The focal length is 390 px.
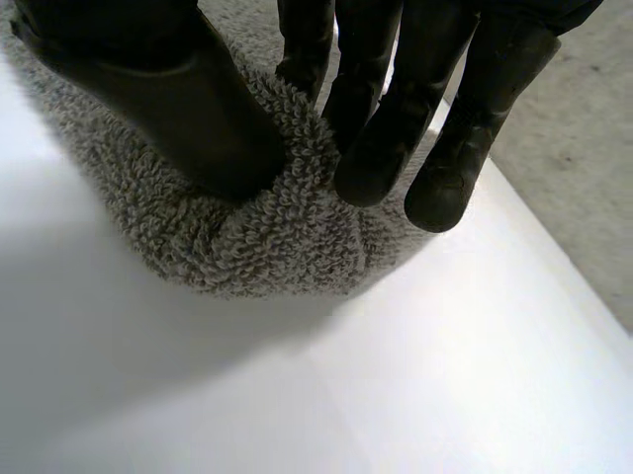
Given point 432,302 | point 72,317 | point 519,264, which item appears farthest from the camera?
point 519,264

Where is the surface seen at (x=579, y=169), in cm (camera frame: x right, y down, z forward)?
(36.5, -8.9, 53.0)

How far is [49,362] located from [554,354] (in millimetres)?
370

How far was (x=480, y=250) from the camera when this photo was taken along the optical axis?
361 mm

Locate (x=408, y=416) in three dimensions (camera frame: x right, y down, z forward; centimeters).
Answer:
(5.5, 10.4, 22.1)

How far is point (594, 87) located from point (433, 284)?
417 millimetres

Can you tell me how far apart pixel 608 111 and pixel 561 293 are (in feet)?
0.861

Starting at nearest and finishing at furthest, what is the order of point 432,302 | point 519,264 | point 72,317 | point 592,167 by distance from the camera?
point 72,317 < point 432,302 < point 519,264 < point 592,167

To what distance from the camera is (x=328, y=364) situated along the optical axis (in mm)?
211

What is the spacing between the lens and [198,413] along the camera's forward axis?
166mm

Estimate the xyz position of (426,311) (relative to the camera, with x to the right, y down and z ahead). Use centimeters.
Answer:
(8.1, 5.6, 27.8)

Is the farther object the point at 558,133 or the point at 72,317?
the point at 558,133

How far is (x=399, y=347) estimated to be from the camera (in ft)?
0.809

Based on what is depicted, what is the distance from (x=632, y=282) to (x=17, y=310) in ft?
2.136

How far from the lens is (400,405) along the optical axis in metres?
0.223

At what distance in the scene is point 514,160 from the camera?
576 millimetres

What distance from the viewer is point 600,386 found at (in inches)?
14.01

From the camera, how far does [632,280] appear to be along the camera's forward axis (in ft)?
1.681

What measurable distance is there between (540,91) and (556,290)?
296mm

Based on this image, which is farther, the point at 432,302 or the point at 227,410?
the point at 432,302

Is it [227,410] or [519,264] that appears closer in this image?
[227,410]

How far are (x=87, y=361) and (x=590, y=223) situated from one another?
1.992 feet

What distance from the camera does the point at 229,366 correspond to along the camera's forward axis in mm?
184
